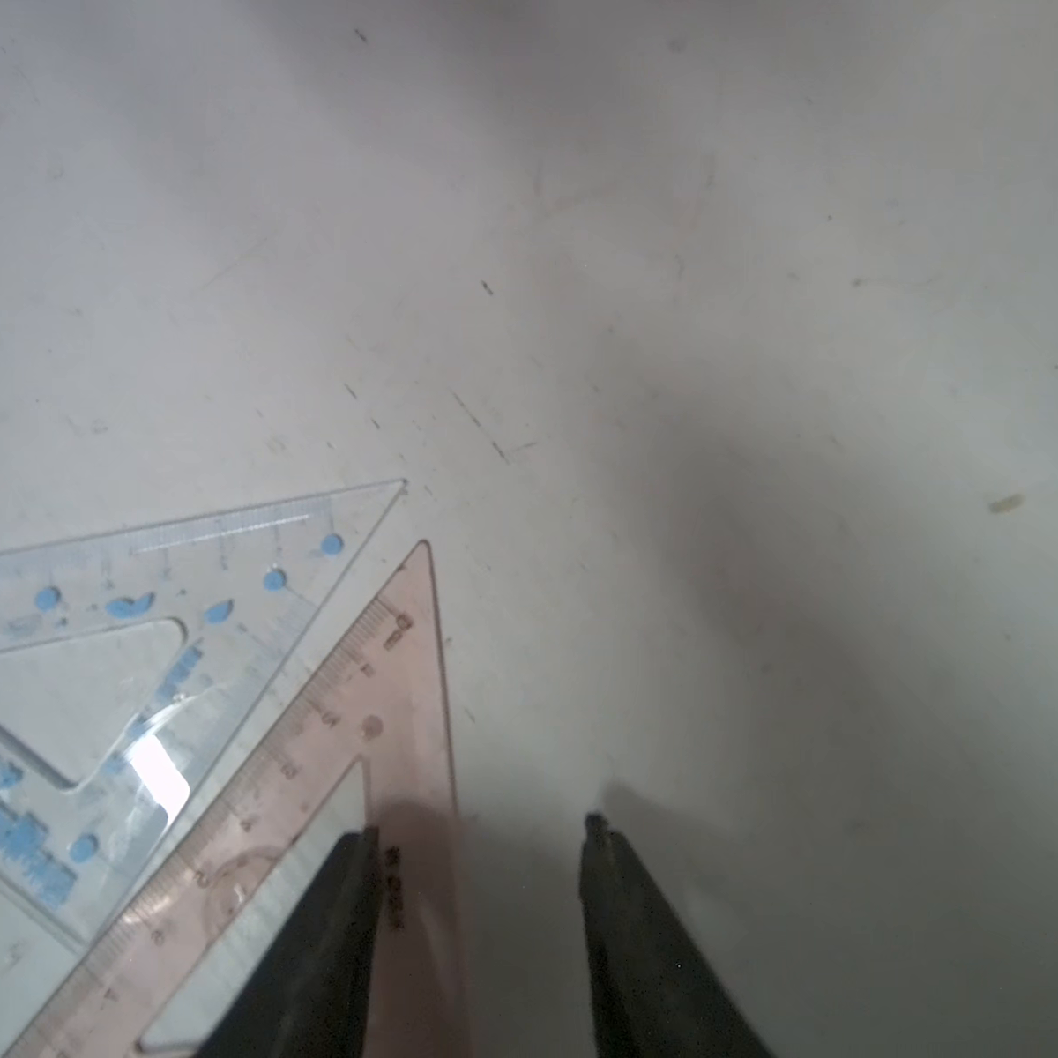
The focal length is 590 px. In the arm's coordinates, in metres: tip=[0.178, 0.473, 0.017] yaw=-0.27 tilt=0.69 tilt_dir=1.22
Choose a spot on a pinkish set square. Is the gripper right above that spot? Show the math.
Pinkish set square: pixel (418, 698)
Where the gripper would land: (477, 855)
Offset right in the picture ≈ -0.011 m
Offset up in the picture ≈ 0.024 m
Picture right, in the arm's axes = (cos(yaw), sin(yaw)) = (cos(-0.27), sin(-0.27)) = (0.964, -0.267)
Picture up, in the arm's axes = (-sin(yaw), cos(yaw)) = (0.267, 0.964)
Move = offset right × picture right + offset up × picture up = -0.011 × (0.964, -0.267) + 0.024 × (0.267, 0.964) = (-0.004, 0.026) m
Target = tip + move = (0.178, 0.473) + (-0.004, 0.026) = (0.174, 0.499) m
Length of the move = √((-0.004)² + 0.026²) = 0.026 m
Lined up (within 0.02 m)? 0.026 ≥ 0.02, so no
